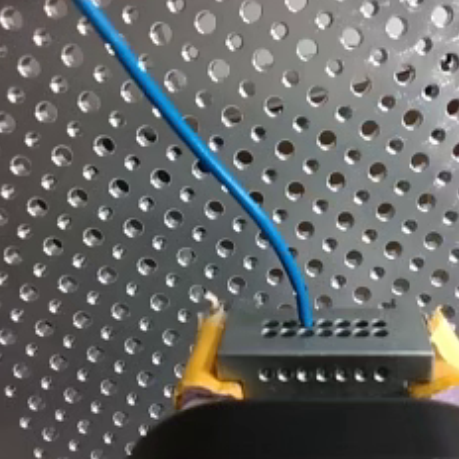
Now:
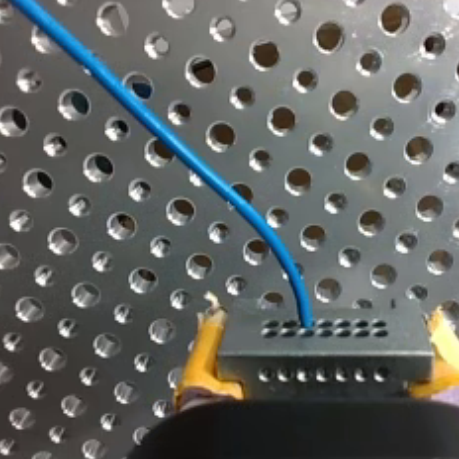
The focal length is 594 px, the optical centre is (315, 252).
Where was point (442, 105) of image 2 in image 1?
[443, 172]
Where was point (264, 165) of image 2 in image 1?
[322, 209]
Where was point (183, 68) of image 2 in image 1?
[273, 147]
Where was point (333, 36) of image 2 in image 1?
[372, 127]
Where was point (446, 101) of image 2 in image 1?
[446, 170]
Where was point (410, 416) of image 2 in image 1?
on the gripper
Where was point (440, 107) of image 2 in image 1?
[442, 174]
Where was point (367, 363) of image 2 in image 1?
moved
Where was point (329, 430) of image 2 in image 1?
on the gripper
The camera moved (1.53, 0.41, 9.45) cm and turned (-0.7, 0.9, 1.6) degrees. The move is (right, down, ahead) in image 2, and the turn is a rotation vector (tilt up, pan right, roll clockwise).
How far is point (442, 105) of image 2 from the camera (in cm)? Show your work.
In image 1: (443, 172)
Lens distortion: small
With the camera's turn undone = (443, 172) rotated by (0.7, -0.9, -1.6) degrees = (431, 161)
Disparity in y = 161 - 105 = 56 px
Pixels from centre = 161 - 252 = -91 px
Depth = (focal length × move down - pixels from centre × move ahead) / disparity = (594 × 0.41 - (-91) × 9.45) / 56 = (243.54 - (-859.95)) / 56 = 1103.49 / 56 = 19.7 cm
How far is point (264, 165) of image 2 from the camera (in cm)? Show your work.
In image 1: (322, 209)
Lens distortion: small
With the camera's turn undone = (322, 209) rotated by (0.7, -0.9, -1.6) degrees = (311, 202)
Disparity in x = 311 - 264 = 47 px
Pixels from centre = 311 - 315 = -4 px
Depth = (focal length × move right - pixels from centre × move ahead) / disparity = (594 × 1.53 - (-4) × 9.45) / 47 = (908.82 - (-37.8)) / 47 = 946.62 / 47 = 20.1 cm
